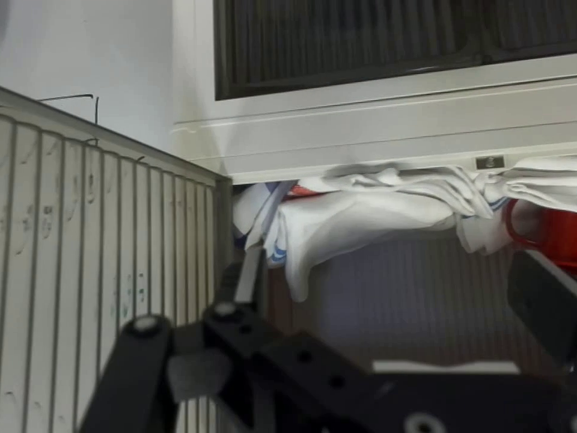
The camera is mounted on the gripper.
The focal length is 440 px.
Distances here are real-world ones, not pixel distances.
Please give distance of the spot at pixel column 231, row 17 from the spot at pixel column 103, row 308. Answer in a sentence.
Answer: Measured point to point, the spot at pixel column 231, row 17 and the spot at pixel column 103, row 308 are 239 mm apart.
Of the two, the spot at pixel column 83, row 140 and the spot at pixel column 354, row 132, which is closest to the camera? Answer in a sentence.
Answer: Of the spot at pixel column 83, row 140 and the spot at pixel column 354, row 132, the camera is closer to the spot at pixel column 83, row 140.
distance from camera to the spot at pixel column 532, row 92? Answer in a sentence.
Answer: Seen from the camera, the spot at pixel column 532, row 92 lies at a depth of 293 mm.
